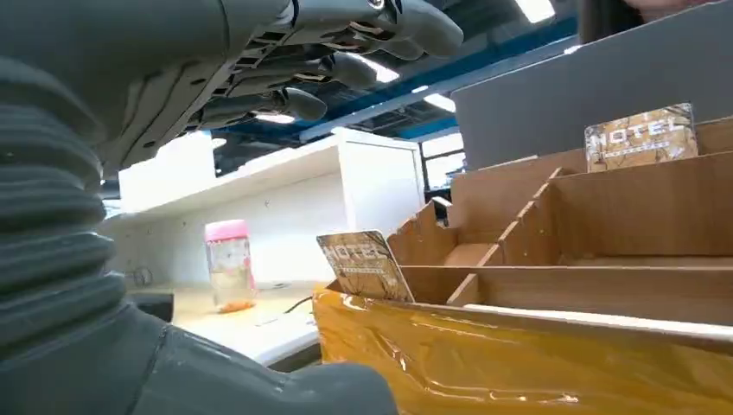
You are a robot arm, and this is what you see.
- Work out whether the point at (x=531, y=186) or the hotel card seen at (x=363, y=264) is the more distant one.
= point at (x=531, y=186)
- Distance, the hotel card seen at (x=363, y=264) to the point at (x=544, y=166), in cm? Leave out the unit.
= 17.9
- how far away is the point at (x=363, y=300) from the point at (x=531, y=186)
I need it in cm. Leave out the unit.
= 17.8
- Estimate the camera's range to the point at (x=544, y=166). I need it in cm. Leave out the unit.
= 28.3
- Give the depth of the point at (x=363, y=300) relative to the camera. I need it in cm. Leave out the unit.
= 19.1
